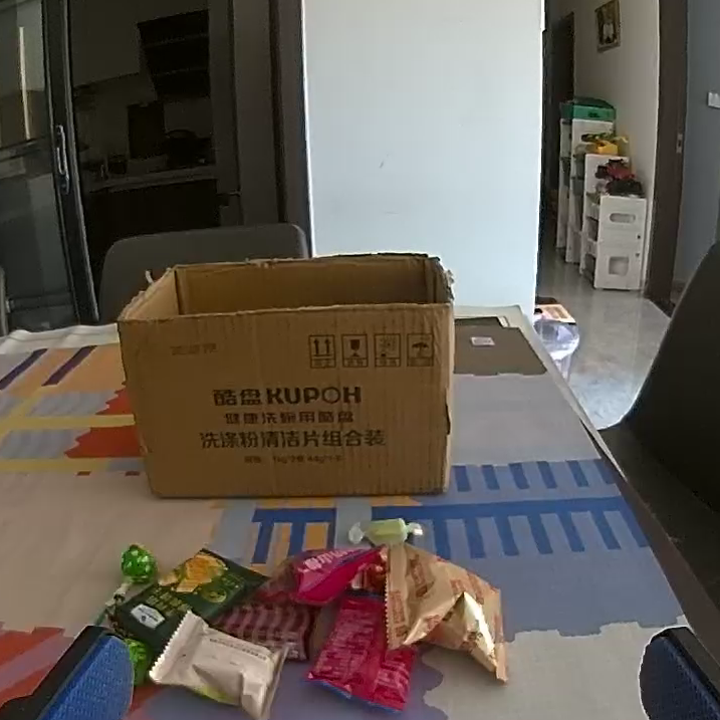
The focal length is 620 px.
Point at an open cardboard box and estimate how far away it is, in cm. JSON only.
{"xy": [289, 399], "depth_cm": 41.8}
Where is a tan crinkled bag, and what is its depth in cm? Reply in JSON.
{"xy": [445, 605], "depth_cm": 30.3}
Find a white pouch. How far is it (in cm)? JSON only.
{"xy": [224, 665], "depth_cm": 29.0}
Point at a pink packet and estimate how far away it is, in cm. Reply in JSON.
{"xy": [365, 655], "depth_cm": 31.3}
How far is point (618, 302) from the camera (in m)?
3.381
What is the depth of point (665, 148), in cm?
303.1
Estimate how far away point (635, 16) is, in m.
2.949
